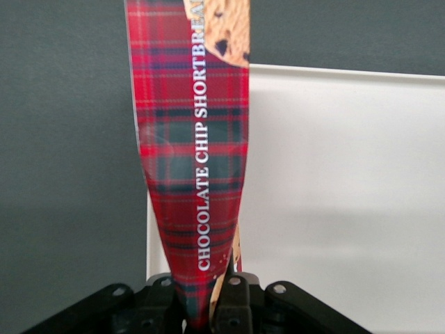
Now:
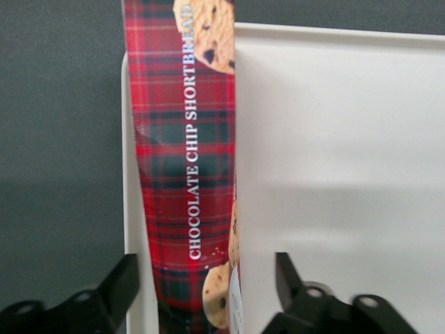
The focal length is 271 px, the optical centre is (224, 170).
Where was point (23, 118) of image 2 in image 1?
[74, 130]
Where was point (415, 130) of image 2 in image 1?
[368, 139]
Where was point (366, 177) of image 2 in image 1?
[333, 174]
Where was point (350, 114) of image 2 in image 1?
[319, 127]
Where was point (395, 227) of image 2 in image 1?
[357, 214]
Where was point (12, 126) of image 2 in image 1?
[66, 136]
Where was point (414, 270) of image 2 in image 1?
[373, 248]
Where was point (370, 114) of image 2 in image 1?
[333, 127]
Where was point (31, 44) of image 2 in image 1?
[84, 77]
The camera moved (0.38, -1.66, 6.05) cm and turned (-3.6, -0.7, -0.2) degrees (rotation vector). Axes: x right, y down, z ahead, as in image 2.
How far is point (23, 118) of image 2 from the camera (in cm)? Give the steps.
Same point in image 1: (74, 130)
Lens distortion: small
With the camera's turn undone = (74, 130) rotated by (3.6, 0.7, 0.2) degrees = (77, 112)
Parallax in x = 77 − 23 = 54 px
Pixels from centre = 77 − 224 = -147 px
Depth = (focal length × move right − pixels from centre × move ahead) / parallax = (271 × 0.38 − (-147) × 6.05) / 54 = (102.98 − (-889.35)) / 54 = 992.33 / 54 = 18.4 cm
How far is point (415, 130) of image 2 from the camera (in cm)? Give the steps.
Same point in image 1: (368, 139)
Lens distortion: small
With the camera's turn undone = (368, 139) rotated by (3.6, 0.7, 0.2) degrees = (374, 122)
Parallax in x = 374 − 415 = -41 px
Pixels from centre = 374 − 224 = 150 px
Depth = (focal length × move right − pixels from centre × move ahead) / parallax = (271 × 0.38 − 150 × 6.05) / (-41) = (102.98 − 907.5) / (-41) = -804.52 / (-41) = 19.6 cm
